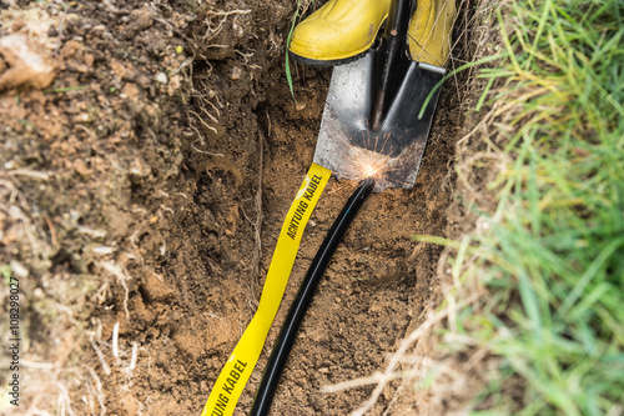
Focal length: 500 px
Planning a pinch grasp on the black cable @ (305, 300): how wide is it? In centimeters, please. 2.4 centimeters
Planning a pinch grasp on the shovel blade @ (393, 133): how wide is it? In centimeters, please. 19.5 centimeters
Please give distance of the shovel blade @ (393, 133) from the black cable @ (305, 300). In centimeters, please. 32.4 centimeters
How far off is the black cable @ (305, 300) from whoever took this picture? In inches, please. 30.7 inches
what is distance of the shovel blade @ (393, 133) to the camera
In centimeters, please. 86.3 centimeters
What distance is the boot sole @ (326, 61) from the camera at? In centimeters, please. 80.0 centimeters
